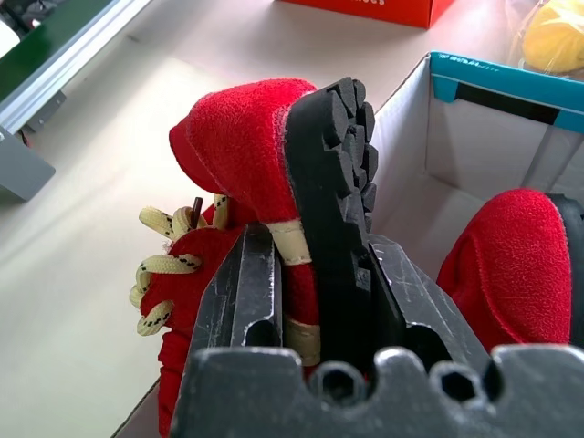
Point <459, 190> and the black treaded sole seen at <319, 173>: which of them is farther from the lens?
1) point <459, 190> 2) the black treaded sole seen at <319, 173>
1
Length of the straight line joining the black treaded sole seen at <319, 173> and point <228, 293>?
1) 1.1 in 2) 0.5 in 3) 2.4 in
1
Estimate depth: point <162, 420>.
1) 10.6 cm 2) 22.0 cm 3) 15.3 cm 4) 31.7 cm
1
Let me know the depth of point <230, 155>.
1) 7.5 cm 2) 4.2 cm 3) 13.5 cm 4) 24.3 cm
1
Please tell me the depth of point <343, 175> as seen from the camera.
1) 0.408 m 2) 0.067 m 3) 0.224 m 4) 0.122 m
2
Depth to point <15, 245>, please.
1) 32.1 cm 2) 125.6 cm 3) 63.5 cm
1
